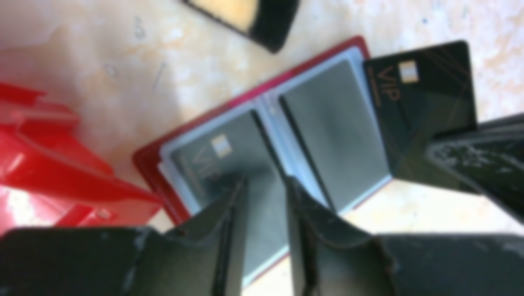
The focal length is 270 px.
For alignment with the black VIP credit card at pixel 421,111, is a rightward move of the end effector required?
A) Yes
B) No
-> A
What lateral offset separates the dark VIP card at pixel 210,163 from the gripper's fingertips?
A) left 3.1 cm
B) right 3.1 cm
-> A
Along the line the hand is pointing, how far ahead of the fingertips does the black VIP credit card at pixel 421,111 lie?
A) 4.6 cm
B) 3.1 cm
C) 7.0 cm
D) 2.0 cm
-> B
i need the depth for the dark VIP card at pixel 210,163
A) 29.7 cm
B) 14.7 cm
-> B
